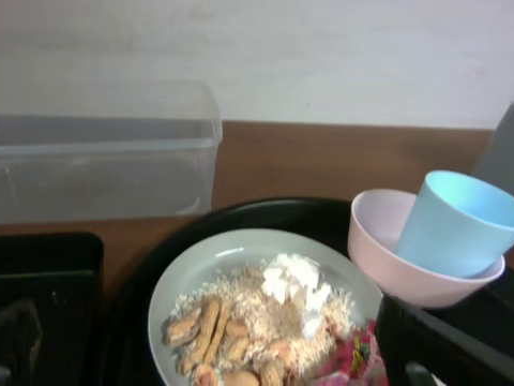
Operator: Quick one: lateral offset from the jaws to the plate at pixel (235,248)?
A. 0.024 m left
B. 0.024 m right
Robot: B
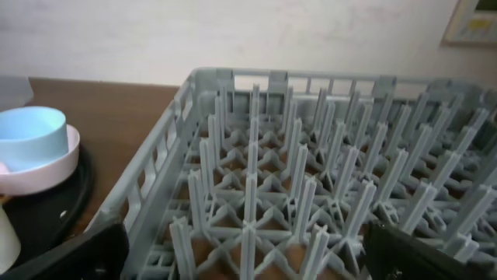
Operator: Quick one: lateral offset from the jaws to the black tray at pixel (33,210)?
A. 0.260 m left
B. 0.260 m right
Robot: A
